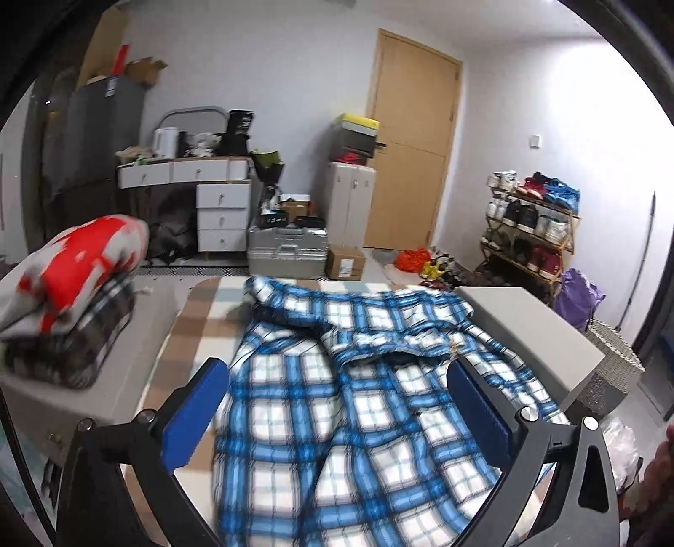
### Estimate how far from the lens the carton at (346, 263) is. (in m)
Somewhere near 1.59m.

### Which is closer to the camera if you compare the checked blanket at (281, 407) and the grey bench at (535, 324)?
The closer one is the checked blanket.

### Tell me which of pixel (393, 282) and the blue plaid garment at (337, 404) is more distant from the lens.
It would be pixel (393, 282).

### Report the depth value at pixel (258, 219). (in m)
Roughly 1.34m from the viewpoint.

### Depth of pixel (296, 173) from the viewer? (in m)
Depth: 1.80m.

